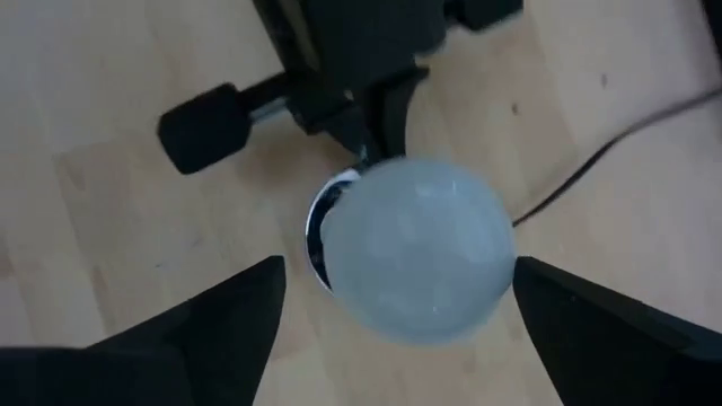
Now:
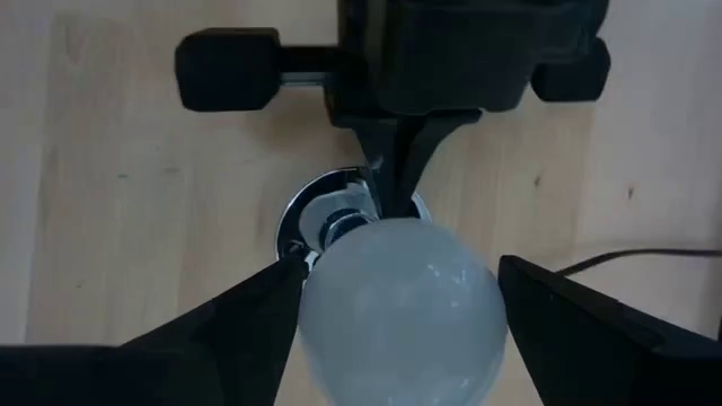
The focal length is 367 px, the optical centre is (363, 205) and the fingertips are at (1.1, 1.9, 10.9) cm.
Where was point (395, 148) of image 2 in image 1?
[370, 130]
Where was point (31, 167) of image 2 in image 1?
[84, 291]
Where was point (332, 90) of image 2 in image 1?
[297, 109]
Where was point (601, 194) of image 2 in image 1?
[578, 93]
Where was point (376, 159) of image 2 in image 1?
[361, 149]
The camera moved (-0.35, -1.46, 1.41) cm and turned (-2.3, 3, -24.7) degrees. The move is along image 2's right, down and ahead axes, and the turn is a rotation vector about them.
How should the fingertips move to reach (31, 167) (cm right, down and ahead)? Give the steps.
Same point in image 1: (84, 291)
Lens distortion: small
Without the rotation = (84, 291) rotated by (2.3, -3, 24.7) degrees = (45, 146)
Disparity in y = 146 - 167 = -21 px
Pixels from centre = 146 - 205 = -59 px
Depth = (focal length * move down - pixels from centre * move ahead) / disparity = (367 * (-1.46) - (-59) * 1.41) / (-21) = (-535.82 - (-83.19)) / (-21) = -452.63 / (-21) = 21.6 cm
Right of the camera ≈ -19.9 cm
Down from the camera ≈ -2.3 cm
Offset = (right, down, depth) - fingertips = (-19.9, -2.3, 21.6) - (1.1, 1.9, 10.9) = (-21.0, -4.2, 10.7) cm
Between the fingers? no
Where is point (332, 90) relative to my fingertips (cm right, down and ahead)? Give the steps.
Same point in image 1: (297, 109)
Lens distortion: small
Without the rotation = (297, 109) rotated by (2.3, -3, 24.7) degrees = (327, 69)
Disparity in y = 69 - 90 = -21 px
Pixels from centre = 69 - 205 = -136 px
Depth = (focal length * move down - pixels from centre * move ahead) / disparity = (367 * (-1.46) - (-136) * 1.41) / (-21) = (-535.82 - (-191.76)) / (-21) = -344.06 / (-21) = 16.4 cm
Right of the camera = (x - centre x) * depth / focal length = (332 - 363) * 16.4 / 367 = -1.4 cm
Down from the camera = (y - centre y) * depth / focal length = (90 - 205) * 16.4 / 367 = -5.1 cm
Offset = (right, down, depth) - fingertips = (-1.4, -5.1, 16.4) - (1.1, 1.9, 10.9) = (-2.5, -7.0, 5.5) cm
Between the fingers? no
